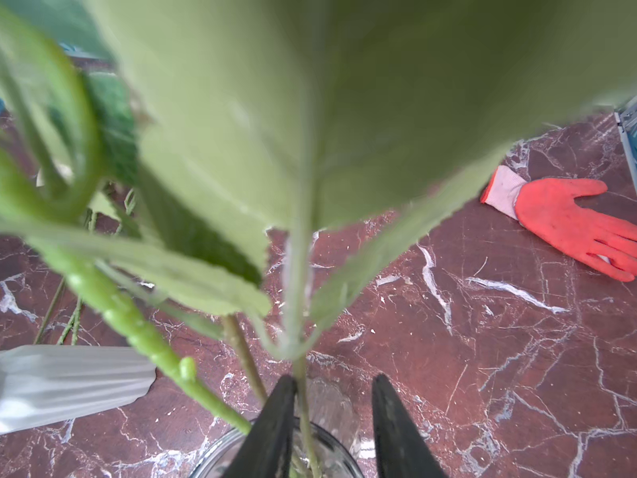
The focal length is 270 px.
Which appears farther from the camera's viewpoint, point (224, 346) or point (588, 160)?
point (588, 160)

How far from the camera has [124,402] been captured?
320mm

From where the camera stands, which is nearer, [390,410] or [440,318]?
[390,410]

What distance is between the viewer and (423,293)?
35.9cm

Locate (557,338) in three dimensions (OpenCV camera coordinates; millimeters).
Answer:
(303, 117, 326)

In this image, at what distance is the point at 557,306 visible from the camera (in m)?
0.338

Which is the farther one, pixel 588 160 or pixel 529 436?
pixel 588 160

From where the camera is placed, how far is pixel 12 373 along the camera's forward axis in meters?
0.211

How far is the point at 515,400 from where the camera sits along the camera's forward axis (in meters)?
0.308

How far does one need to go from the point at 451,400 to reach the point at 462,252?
6.97 inches

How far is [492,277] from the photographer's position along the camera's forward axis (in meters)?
0.359

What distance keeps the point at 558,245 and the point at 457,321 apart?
0.582 feet

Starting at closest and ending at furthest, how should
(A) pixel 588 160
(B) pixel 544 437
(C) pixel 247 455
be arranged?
(C) pixel 247 455
(B) pixel 544 437
(A) pixel 588 160

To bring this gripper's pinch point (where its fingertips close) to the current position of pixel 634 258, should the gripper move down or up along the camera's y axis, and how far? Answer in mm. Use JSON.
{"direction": "up", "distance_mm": 25}

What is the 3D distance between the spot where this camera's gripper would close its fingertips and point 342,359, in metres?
0.262

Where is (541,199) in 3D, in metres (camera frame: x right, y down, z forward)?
(0.330, -0.054, 0.379)

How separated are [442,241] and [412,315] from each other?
0.111 metres

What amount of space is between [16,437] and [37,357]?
22.2 cm

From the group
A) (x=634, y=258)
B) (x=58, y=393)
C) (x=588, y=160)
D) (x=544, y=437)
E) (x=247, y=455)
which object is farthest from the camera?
(x=588, y=160)

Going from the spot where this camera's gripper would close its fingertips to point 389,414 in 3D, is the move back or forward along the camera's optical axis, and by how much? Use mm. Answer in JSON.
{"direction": "back", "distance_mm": 22}

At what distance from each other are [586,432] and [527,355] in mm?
88

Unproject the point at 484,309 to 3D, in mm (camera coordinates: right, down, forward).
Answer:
(220, 87, 345)

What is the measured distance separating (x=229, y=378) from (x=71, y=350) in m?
0.158

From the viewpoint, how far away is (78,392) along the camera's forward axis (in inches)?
9.92

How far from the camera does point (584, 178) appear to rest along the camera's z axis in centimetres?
39.6

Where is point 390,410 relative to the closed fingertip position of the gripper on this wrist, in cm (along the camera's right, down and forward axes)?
(1.5, -0.5, -2.0)

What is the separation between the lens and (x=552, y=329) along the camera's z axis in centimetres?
33.0
